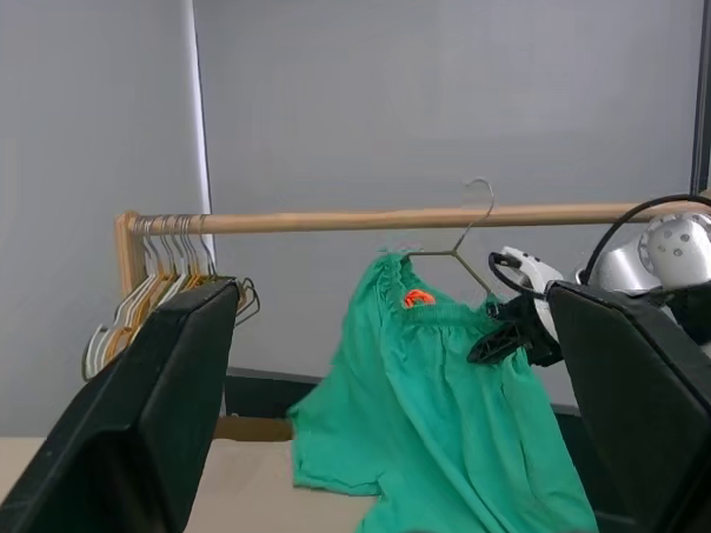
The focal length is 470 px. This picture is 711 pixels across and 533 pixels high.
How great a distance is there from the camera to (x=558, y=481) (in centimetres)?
43.8

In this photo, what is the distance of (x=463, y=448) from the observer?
492 millimetres

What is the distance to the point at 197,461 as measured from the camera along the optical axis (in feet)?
0.253

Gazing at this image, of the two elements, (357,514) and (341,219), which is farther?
(341,219)

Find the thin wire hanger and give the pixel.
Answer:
(453,252)

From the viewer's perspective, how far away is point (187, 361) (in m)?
0.071

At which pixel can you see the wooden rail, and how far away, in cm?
[360, 218], 62.9 cm

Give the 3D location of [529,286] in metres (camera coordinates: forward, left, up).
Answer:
(0.440, -0.165, -0.019)

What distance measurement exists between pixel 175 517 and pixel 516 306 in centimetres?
42.7

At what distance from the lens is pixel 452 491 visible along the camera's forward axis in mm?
478

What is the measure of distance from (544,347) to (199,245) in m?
0.466

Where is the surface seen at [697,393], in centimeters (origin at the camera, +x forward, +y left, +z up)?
(6.2, -4.6, -1.7)

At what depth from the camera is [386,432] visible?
0.553 metres

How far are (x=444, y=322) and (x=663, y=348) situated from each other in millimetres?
479

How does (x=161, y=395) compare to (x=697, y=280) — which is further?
(x=697, y=280)

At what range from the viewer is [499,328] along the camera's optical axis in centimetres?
47.8

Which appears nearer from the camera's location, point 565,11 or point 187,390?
point 187,390

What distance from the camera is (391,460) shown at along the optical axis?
1.763ft

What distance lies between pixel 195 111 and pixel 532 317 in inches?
43.41
